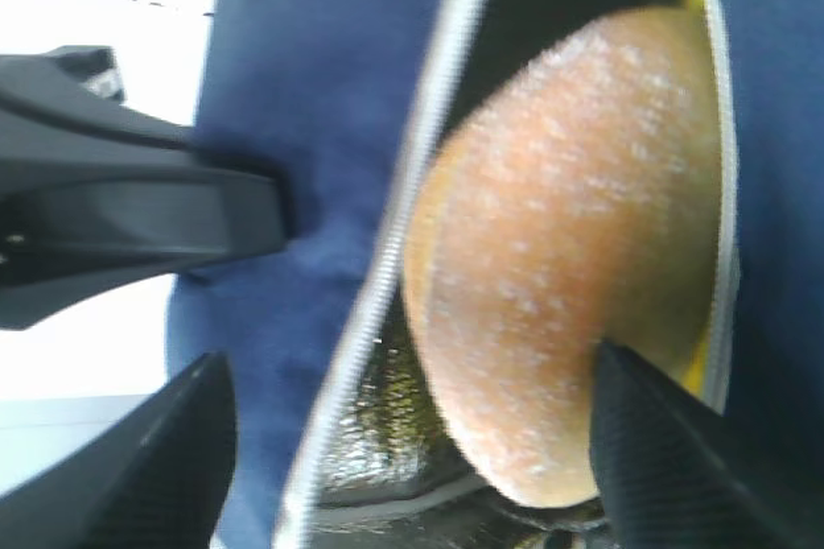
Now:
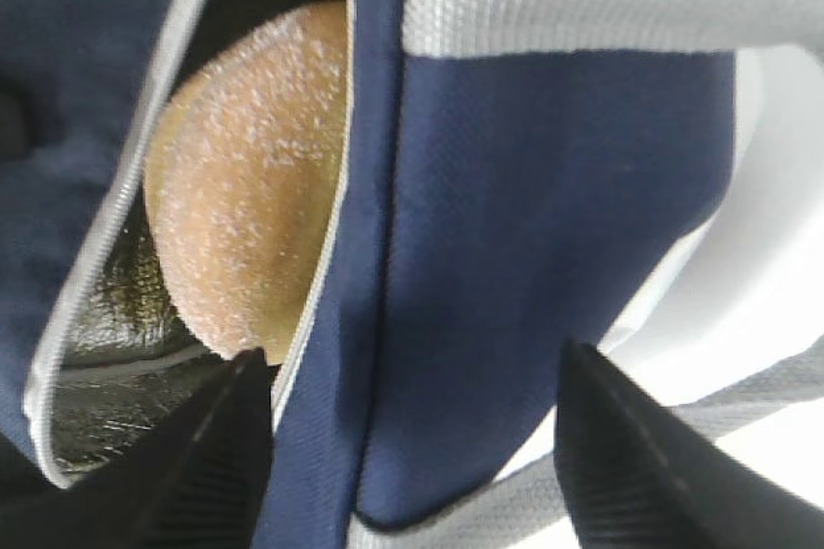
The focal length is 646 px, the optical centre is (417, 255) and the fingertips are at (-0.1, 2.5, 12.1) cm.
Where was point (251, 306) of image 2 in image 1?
[552, 418]
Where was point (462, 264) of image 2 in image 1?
out of view
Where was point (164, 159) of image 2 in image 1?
[427, 233]
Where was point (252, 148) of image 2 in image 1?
[554, 193]
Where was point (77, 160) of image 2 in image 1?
[332, 250]
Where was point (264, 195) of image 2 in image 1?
[573, 256]
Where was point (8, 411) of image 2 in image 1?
out of view
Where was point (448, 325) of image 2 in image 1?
out of view
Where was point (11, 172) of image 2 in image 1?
[266, 267]
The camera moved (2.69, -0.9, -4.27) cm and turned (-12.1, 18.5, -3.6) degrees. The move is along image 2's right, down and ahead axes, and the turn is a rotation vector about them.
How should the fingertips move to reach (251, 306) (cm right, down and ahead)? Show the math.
Same point in image 1: (552, 418)
Lens distortion: small
Without the rotation = (552, 418) rotated by (12.1, -18.5, 3.6) degrees = (334, 277)
Shift in x = 334 - 251 = 83 px
Pixels from centre = 334 - 417 = -83 px
Depth = (focal length * move right - pixels from centre * move ahead) / shift = (646 * 2.69 - (-83) * (-4.27)) / 83 = (1737.74 - 354.41) / 83 = 1383.33 / 83 = 16.7 cm
Right of the camera = (x - centre x) * depth / focal length = (251 - 417) * 16.7 / 646 = -4.3 cm
Down from the camera = (y - centre y) * depth / focal length = (306 - 255) * 16.7 / 646 = 1.3 cm
From the fingertips = (right, down, depth) - fingertips = (-4.3, 1.3, 16.7) - (-0.1, 2.5, 12.1) = (-4.2, -1.2, 4.6) cm
Would closing now pinch that exact spot? no
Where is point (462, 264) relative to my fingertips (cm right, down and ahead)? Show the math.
Same point in image 1: out of view, so can't triangulate
Estimated depth ≈ 11.3 cm
Right of the camera = (x - centre x) * depth / focal length = (462 - 417) * 11.3 / 646 = 0.8 cm
Down from the camera = (y - centre y) * depth / focal length = (264 - 255) * 11.3 / 646 = 0.2 cm
From the fingertips = (right, down, depth) - fingertips = (0.8, 0.2, 11.3) - (-0.1, 2.5, 12.1) = (0.9, -2.3, -0.8) cm
Would closing now pinch that exact spot? no
